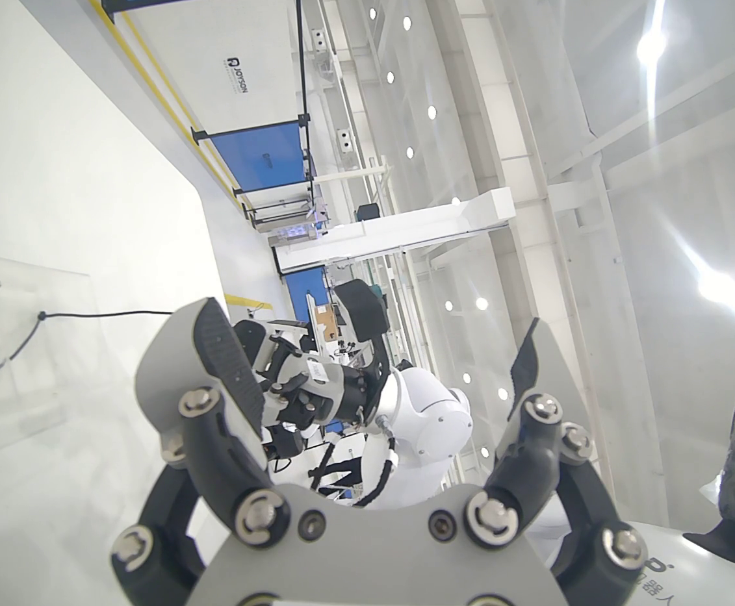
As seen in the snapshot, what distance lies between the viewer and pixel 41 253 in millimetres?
260

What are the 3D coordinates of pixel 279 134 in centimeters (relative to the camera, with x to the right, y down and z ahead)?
(-89.8, -171.2, 313.9)

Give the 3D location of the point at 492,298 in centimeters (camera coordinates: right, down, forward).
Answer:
(203.8, -7.3, 497.4)

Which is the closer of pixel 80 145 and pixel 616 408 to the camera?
pixel 80 145

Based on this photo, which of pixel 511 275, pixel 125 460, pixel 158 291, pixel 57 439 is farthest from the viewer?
pixel 511 275

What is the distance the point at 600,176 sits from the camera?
11.016ft

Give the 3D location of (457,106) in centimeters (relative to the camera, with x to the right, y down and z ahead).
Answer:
(140.6, -309.0, 476.3)

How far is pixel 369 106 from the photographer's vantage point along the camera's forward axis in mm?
5595

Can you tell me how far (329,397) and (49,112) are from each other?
402mm

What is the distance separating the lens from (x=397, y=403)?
310 millimetres

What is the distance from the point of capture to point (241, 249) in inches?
143.82

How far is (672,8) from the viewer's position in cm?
209.2

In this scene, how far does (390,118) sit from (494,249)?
3.140m

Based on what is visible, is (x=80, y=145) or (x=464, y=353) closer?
(x=80, y=145)

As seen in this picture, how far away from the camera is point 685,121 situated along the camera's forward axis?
2351 mm

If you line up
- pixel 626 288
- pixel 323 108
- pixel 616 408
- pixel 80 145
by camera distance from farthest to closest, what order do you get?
1. pixel 323 108
2. pixel 616 408
3. pixel 626 288
4. pixel 80 145

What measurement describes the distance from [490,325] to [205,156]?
15.136ft

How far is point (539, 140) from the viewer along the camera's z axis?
4118 mm

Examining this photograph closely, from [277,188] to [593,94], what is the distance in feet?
12.655

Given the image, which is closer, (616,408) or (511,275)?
(616,408)

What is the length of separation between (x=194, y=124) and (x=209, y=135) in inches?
6.86

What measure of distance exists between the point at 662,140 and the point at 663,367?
7.551ft

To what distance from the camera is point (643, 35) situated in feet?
7.970
